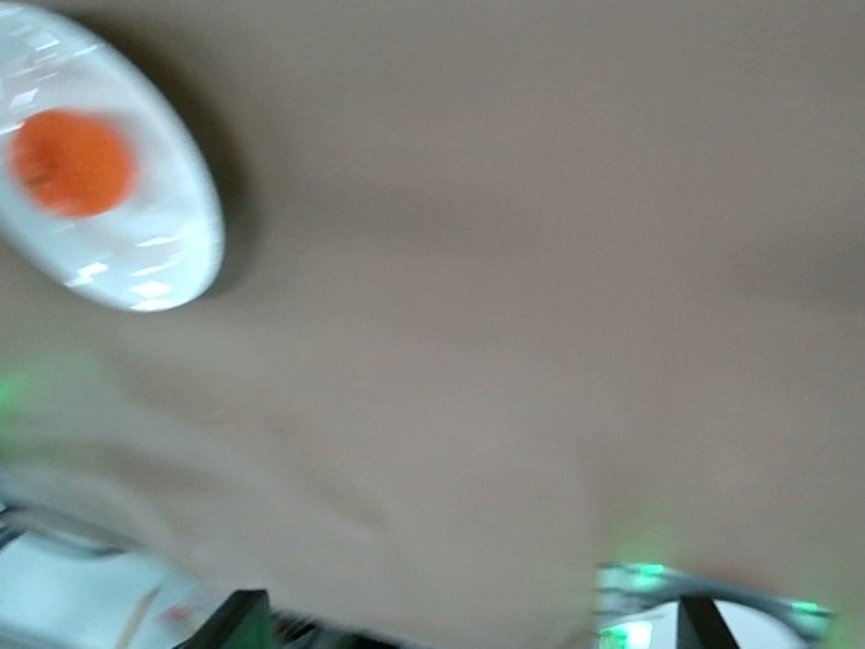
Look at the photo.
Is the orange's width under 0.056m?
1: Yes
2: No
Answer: 2: No
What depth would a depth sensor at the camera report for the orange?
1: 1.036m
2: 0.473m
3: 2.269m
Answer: 2: 0.473m
